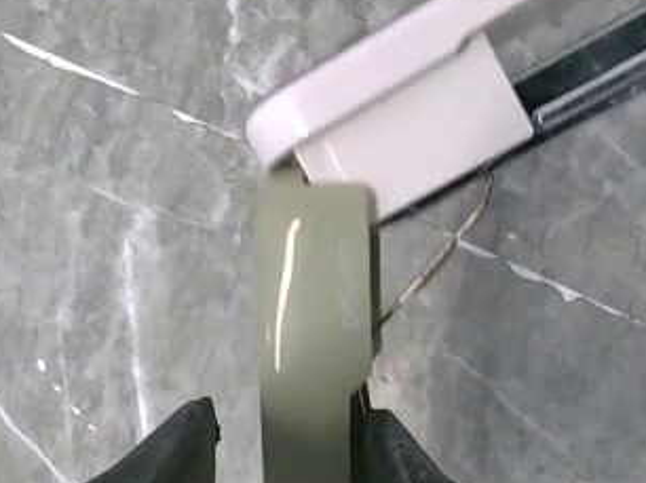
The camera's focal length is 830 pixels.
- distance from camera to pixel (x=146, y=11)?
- Estimated at 297 mm.
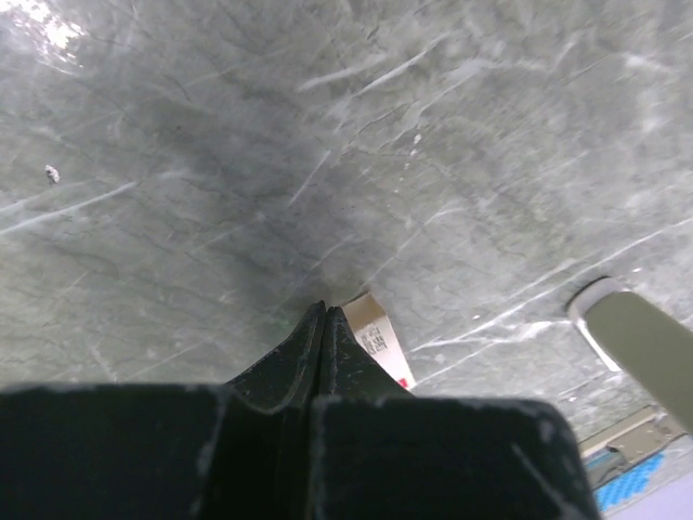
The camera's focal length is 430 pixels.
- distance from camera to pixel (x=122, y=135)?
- Estimated at 101 mm.
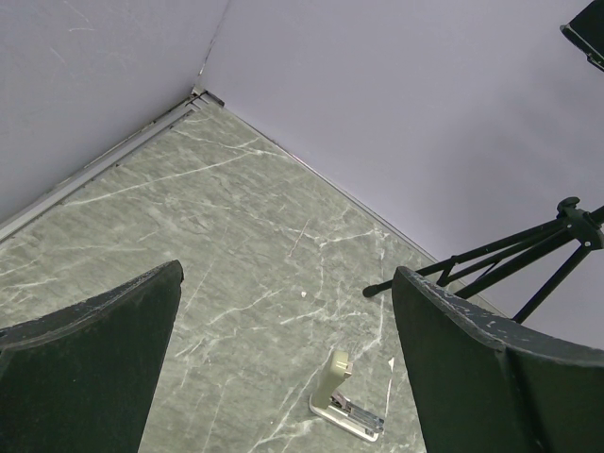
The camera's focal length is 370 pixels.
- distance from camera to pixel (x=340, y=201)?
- Estimated at 750 mm.
